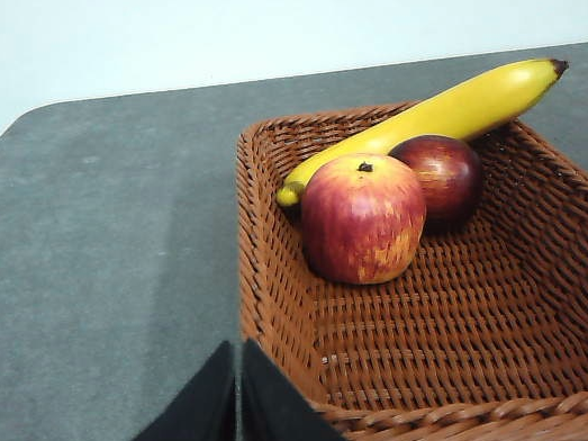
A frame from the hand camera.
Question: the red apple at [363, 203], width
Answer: 6.7 cm.

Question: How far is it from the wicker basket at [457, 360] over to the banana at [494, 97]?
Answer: 18.2 cm.

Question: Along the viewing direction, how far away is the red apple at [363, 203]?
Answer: 26.7 cm.

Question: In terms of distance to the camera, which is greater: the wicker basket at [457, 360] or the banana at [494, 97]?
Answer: The banana.

